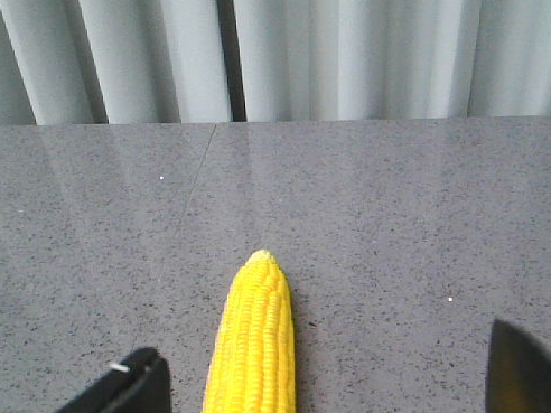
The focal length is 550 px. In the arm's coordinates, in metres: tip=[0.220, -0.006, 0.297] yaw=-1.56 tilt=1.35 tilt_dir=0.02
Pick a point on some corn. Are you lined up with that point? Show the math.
Corn: pixel (252, 368)
Going straight down, the gripper lands: below the picture
Gap right in the picture ~ -0.052 m
Gap up in the picture ~ 0.133 m
Picture right, in the arm's axes = (cos(yaw), sin(yaw)) = (cos(-1.56), sin(-1.56)) = (0.011, -1.000)
Picture up, in the arm's axes = (-sin(yaw), cos(yaw)) = (1.000, 0.011)
Move = gap right * picture right + gap up * picture up = -0.052 * (0.011, -1.000) + 0.133 * (1.000, 0.011) = (0.132, 0.053) m
New position = tip + move = (0.220, -0.006) + (0.132, 0.053) = (0.352, 0.047) m
Distance to move = sqrt(0.132**2 + 0.053**2) = 0.142 m
Lined up (within 0.02 m)? 0.142 >= 0.02, so no
